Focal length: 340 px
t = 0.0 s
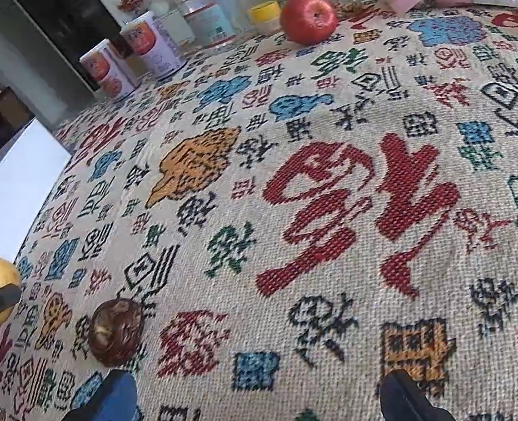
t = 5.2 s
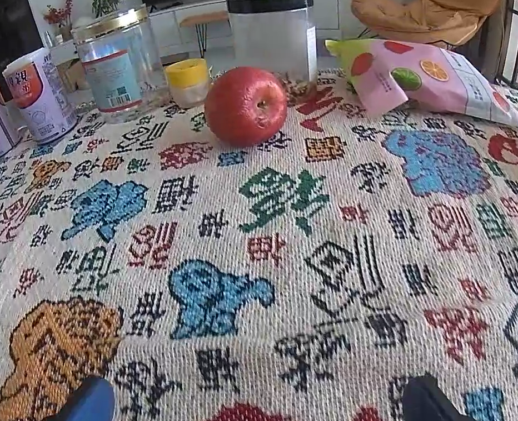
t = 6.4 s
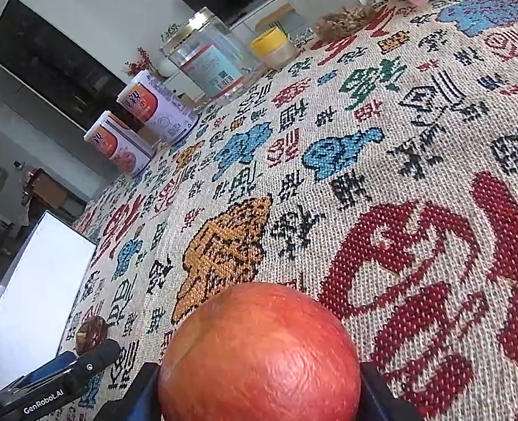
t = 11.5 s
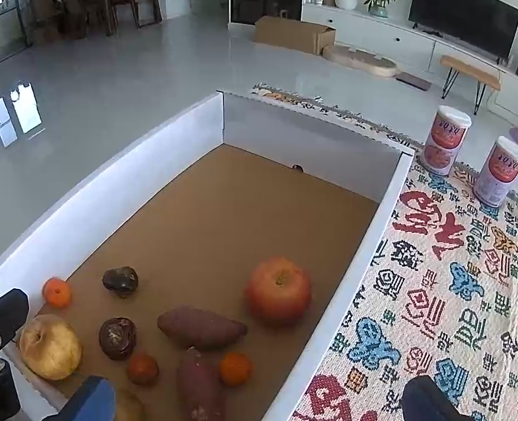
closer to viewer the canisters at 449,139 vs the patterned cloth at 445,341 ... patterned cloth
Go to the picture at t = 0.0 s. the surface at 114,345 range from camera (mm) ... 179
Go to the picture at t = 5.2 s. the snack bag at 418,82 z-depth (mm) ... 289
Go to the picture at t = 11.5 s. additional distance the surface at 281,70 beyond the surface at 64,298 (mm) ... 2044
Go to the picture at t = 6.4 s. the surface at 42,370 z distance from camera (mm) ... 261
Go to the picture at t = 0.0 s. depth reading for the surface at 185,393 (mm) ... 158
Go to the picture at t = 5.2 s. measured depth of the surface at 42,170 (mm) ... 333
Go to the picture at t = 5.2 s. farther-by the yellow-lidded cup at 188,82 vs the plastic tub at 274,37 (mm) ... 48
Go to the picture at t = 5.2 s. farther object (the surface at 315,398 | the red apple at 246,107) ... red apple at 246,107
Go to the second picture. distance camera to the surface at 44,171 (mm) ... 327
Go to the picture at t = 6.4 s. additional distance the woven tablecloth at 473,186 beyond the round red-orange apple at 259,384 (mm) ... 58
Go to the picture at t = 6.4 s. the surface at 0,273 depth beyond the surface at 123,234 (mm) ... 3948
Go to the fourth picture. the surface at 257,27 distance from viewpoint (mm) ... 2841
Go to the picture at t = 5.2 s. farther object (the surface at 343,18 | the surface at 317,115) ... surface at 343,18
